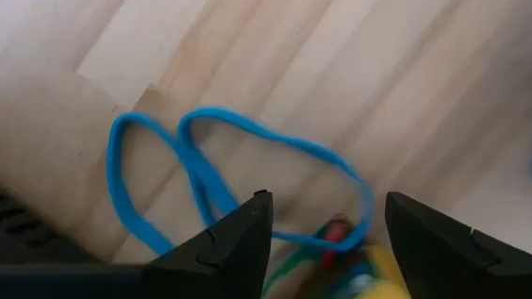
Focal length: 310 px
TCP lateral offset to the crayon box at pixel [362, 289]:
Right by 0.3in.
